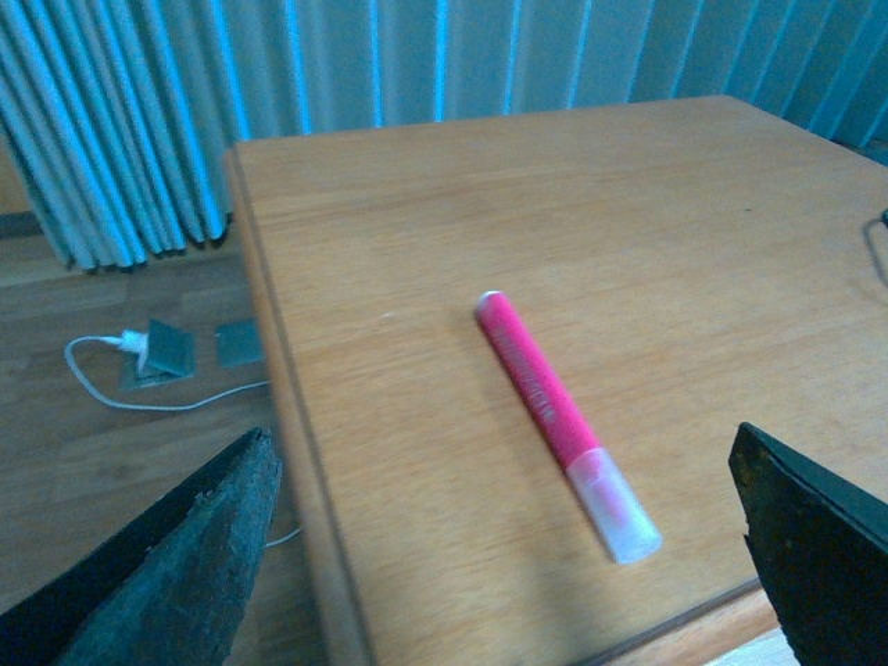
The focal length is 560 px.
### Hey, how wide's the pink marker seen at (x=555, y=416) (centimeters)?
1.6cm.

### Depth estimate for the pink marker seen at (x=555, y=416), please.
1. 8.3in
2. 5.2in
1

